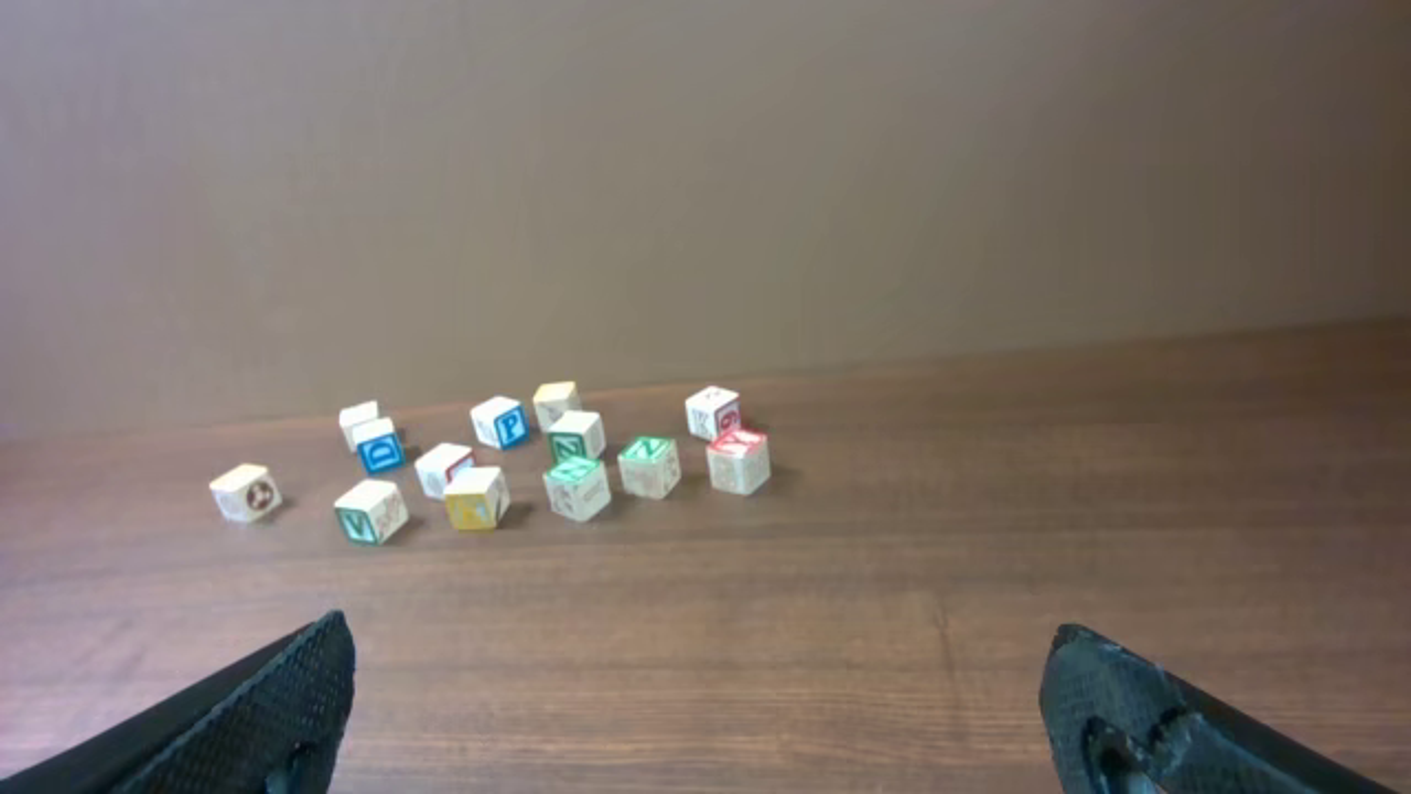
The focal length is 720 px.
**Planning a pinch grasp on the pale cube at pixel (649,462): how wide is it? Measure in centimetres. Leave out the unit.**
4.0

**Grasp planning: width of the white cube at pixel (737,453)? Measure in centimetres. Leave out the unit.**
3.9

